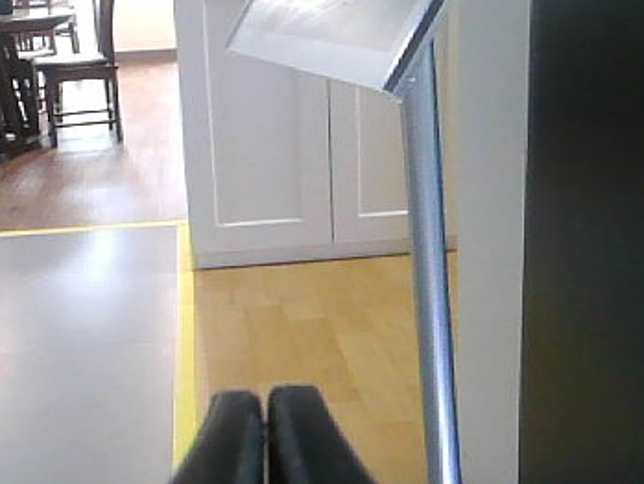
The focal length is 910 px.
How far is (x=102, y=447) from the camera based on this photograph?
1917mm

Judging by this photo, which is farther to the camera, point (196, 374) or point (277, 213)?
point (277, 213)

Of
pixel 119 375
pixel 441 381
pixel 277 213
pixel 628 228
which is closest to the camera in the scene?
pixel 441 381

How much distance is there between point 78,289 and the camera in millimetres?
2812

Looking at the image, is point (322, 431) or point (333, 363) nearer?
point (322, 431)

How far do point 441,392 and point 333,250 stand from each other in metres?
2.401

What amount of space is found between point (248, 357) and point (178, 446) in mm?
484

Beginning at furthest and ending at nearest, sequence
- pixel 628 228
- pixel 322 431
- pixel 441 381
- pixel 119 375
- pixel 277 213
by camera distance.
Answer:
pixel 277 213 > pixel 119 375 > pixel 628 228 > pixel 441 381 > pixel 322 431

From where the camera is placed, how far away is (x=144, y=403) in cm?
208.2

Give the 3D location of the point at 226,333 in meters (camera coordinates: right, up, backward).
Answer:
(-0.266, -0.253, -2.491)

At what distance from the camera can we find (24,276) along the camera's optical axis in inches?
115.65

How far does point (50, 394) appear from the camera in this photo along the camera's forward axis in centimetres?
214.0

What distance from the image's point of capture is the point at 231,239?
3.013 metres

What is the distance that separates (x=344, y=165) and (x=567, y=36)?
1935 mm

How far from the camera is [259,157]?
295.4 cm

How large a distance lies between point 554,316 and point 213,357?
4.371ft

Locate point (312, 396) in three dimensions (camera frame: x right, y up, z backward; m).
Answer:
(-0.001, -0.019, -0.110)

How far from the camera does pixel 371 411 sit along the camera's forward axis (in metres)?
2.071

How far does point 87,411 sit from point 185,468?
6.814 feet

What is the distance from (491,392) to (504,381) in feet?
0.251

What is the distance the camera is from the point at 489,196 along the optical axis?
1.524m

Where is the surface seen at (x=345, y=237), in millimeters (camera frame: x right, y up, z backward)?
(76, 13, -3032)
